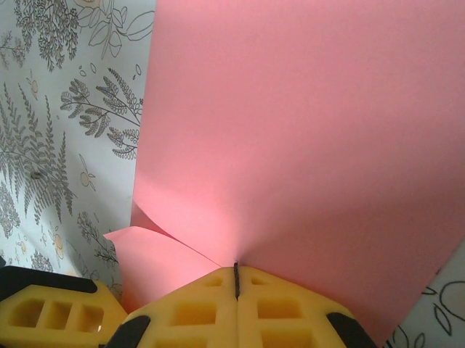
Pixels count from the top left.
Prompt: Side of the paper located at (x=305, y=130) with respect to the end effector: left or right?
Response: right

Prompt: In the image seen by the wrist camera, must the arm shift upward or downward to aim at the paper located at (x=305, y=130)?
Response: up

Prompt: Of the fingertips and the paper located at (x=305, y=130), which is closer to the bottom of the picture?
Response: the fingertips

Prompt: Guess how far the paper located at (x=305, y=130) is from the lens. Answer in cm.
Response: 7.3

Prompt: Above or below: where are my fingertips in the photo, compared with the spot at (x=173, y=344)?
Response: above

